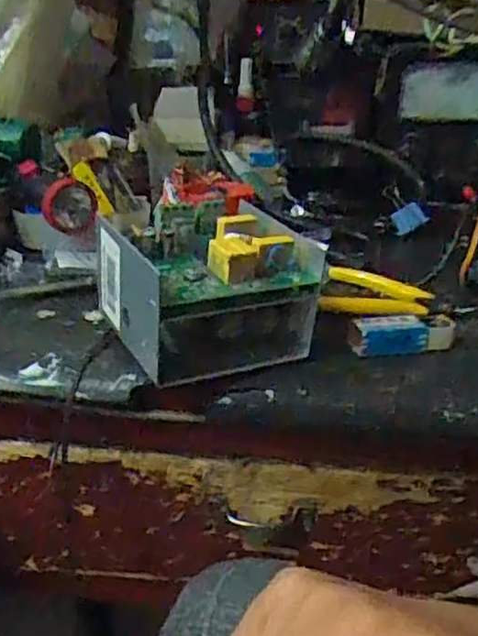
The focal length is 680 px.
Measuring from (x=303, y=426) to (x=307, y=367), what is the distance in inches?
1.52

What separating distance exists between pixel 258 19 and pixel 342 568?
0.716m

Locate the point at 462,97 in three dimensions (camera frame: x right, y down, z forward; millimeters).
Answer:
(263, -259, 832)

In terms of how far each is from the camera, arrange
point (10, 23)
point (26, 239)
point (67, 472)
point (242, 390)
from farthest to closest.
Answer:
1. point (10, 23)
2. point (26, 239)
3. point (67, 472)
4. point (242, 390)

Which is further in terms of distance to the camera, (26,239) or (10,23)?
(10,23)

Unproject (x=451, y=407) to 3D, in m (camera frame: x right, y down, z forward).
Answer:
(0.130, 0.055, 0.419)

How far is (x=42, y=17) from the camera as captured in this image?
2.509 feet

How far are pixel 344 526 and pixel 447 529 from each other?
7.0 centimetres

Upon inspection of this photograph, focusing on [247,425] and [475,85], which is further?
[475,85]

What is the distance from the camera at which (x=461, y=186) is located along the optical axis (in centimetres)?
82.7

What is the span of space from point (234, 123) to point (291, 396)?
547 mm

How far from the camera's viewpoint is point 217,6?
0.869 meters

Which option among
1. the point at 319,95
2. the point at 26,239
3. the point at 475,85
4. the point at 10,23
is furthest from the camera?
the point at 319,95

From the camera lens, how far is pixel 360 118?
0.976 metres

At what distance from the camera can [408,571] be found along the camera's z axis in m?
0.480

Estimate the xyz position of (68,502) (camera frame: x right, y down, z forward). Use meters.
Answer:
(-0.124, 0.134, 0.478)

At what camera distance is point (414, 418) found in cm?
42.8

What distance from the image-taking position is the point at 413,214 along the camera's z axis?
2.400 feet

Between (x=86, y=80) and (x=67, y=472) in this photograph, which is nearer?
(x=67, y=472)

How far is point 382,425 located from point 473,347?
0.302ft

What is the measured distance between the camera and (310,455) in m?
0.451

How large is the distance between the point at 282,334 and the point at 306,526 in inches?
5.71

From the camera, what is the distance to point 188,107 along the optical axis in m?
0.850
